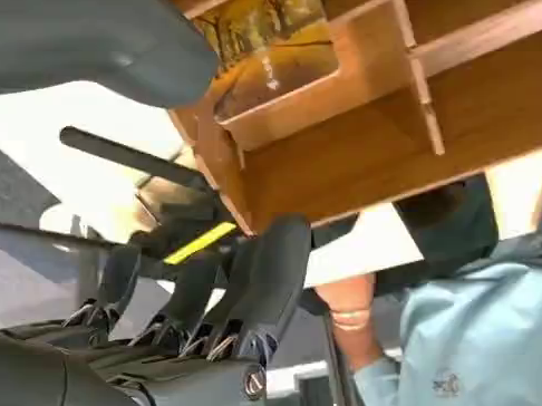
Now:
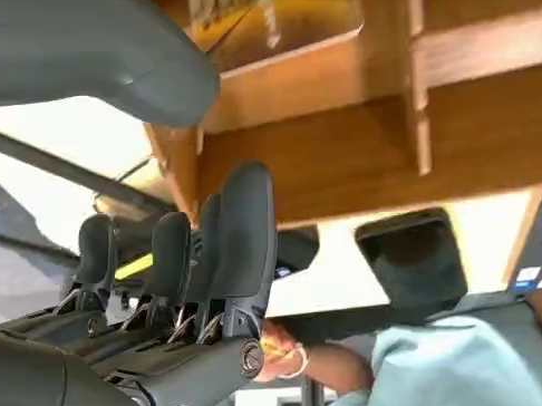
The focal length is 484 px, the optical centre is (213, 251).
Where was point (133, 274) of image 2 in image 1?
[185, 259]
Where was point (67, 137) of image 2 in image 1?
[111, 133]
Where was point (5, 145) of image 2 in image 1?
[79, 142]
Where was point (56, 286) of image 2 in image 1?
[66, 293]
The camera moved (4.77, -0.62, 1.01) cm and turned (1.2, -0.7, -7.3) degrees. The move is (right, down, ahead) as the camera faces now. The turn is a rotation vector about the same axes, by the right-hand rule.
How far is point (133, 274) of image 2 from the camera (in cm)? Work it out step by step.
In image 1: (185, 259)
Lens distortion: small
With the camera's turn undone = (185, 259) rotated by (-1.2, 0.7, 7.3) degrees = (189, 266)
Disparity in x = 189 - 133 = 56 px
Pixels from centre = 189 - 213 = -24 px
Depth = (focal length * move right - pixels from centre * move ahead) / disparity = (484 * 4.77 - (-24) * 1.01) / 56 = (2308.68 - (-24.24)) / 56 = 2332.92 / 56 = 41.7 cm
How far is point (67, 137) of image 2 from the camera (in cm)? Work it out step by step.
In image 1: (111, 133)
Lens distortion: small
With the camera's turn undone = (111, 133) rotated by (-1.2, 0.7, 7.3) degrees = (133, 132)
Disparity in x = 133 - 67 = 66 px
Pixels from centre = 133 - 213 = -80 px
Depth = (focal length * move right - pixels from centre * move ahead) / disparity = (484 * 4.77 - (-80) * 1.01) / 66 = (2308.68 - (-80.8)) / 66 = 2389.48 / 66 = 36.2 cm
